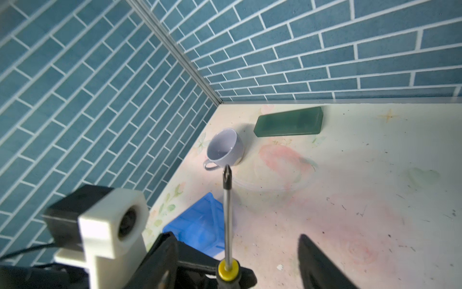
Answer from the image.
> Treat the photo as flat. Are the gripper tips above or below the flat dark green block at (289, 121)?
Below
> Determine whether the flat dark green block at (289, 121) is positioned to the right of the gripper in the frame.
Yes
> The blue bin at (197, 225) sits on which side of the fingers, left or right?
Left
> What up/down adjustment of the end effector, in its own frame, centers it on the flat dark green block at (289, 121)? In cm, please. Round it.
Down by 6cm
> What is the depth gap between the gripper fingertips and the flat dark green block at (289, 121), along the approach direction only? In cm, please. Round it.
40cm
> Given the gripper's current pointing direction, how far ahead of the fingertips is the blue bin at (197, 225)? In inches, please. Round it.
11in
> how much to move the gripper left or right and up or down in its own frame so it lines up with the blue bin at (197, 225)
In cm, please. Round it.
Left by 11cm, down by 32cm
